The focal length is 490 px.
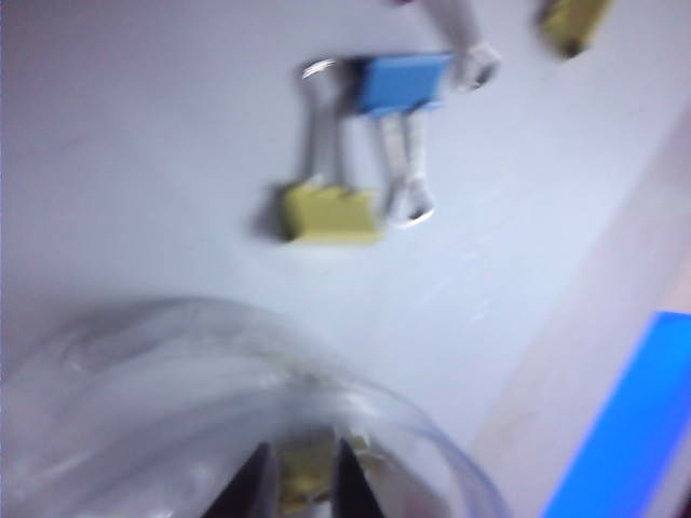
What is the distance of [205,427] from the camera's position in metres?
0.135

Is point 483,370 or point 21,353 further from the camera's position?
point 483,370

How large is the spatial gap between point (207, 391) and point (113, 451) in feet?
0.084

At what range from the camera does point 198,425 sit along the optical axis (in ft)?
0.436

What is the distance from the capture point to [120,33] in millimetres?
108

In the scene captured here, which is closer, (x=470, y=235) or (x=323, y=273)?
(x=323, y=273)

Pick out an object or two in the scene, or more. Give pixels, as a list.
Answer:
- yellow clip [305, 477]

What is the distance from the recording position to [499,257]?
177mm

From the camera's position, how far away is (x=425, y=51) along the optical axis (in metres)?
0.148

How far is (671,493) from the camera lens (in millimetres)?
369

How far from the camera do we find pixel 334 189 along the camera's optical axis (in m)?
0.137

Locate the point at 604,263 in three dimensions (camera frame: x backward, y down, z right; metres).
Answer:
(-0.296, 0.002, 0.150)

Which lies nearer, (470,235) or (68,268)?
(68,268)

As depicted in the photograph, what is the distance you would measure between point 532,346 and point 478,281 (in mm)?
122

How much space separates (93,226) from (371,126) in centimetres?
7.8

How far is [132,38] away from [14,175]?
3.9 cm

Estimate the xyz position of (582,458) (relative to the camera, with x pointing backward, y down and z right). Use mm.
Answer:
(-310, 125, 143)

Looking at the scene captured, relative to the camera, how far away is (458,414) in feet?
0.582
